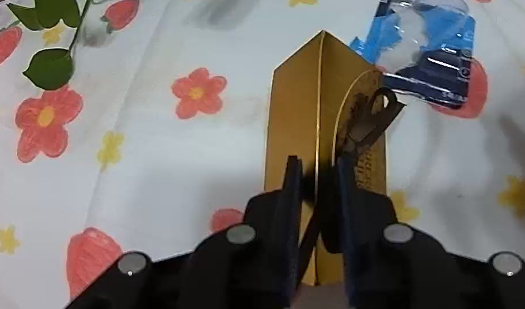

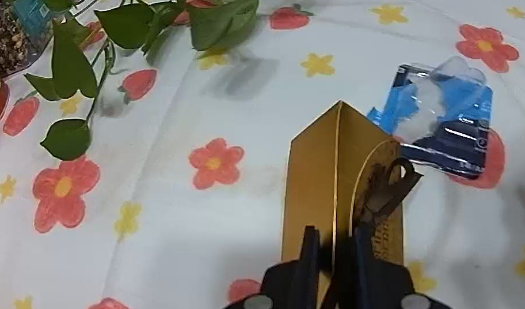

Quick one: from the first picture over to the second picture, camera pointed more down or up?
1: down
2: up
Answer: 2
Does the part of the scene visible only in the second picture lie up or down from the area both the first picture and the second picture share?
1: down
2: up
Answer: 2
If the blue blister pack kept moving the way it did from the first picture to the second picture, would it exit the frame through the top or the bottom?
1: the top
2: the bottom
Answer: 2
